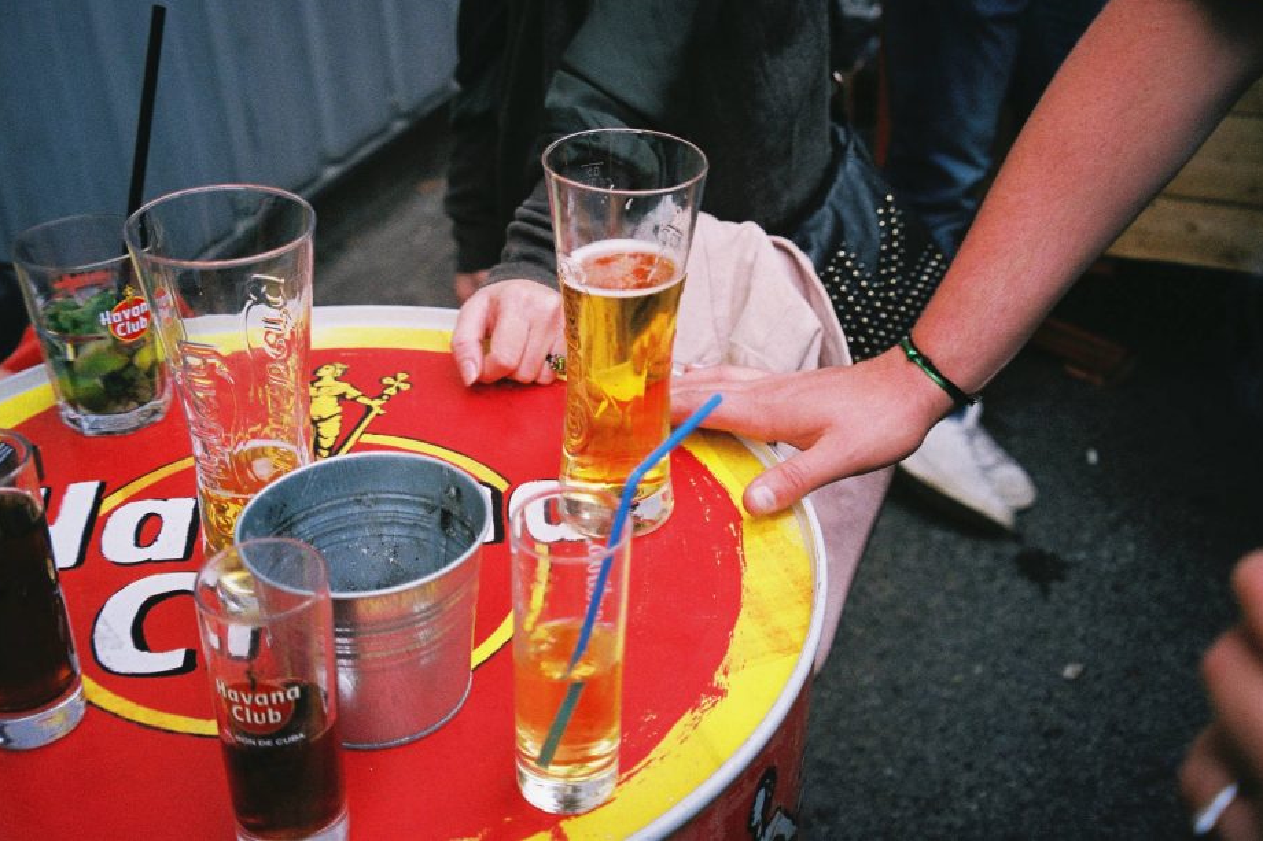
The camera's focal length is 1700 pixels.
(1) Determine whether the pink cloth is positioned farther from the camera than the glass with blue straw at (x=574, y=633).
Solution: Yep
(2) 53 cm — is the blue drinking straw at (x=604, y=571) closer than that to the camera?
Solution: Nope
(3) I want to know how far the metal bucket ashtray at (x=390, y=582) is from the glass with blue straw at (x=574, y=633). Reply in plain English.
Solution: Looks like 13.5 cm.
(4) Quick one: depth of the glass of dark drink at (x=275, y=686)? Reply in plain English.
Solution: I'd estimate 71.7 cm.
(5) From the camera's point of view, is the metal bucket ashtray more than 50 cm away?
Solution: Yep
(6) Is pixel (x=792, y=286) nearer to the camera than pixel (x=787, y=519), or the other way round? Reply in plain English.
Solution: Pixel (x=787, y=519) is nearer.
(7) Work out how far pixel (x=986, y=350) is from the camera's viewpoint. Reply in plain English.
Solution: That's 104.8 cm.
